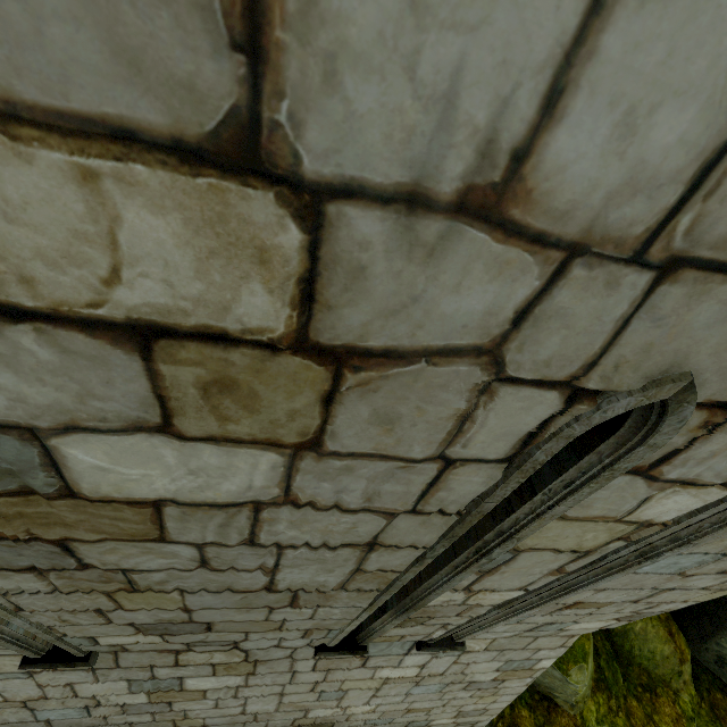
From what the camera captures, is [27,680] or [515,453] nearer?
[515,453]

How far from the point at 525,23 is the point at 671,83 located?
203mm

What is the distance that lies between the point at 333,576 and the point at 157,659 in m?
2.51

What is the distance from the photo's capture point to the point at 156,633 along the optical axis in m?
2.44

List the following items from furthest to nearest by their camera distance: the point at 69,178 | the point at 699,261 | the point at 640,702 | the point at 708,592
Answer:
the point at 640,702 → the point at 708,592 → the point at 699,261 → the point at 69,178

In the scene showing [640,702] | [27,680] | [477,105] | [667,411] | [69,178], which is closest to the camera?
[477,105]

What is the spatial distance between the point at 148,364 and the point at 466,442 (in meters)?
0.78

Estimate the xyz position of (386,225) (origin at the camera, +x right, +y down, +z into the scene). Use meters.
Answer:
(0.03, -0.21, 0.55)

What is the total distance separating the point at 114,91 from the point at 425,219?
1.33 feet

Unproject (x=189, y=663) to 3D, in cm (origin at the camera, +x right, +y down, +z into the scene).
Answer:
(-153, 264, 319)

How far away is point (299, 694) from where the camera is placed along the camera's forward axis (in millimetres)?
4043

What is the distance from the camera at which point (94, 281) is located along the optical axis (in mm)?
583

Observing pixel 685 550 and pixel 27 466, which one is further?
pixel 685 550

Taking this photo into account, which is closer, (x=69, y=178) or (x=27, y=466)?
(x=69, y=178)

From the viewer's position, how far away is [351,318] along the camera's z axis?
0.66 m

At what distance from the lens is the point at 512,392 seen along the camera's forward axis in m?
0.84

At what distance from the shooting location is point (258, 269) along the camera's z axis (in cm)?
57

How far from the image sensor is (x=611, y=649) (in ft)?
28.1

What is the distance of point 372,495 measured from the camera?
1.20 meters

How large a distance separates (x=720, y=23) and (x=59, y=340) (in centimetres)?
103

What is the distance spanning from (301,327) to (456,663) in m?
4.89

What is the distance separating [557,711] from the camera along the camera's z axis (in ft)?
23.9

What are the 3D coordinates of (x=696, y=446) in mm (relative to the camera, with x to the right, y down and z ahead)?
(995, 249, 1085)
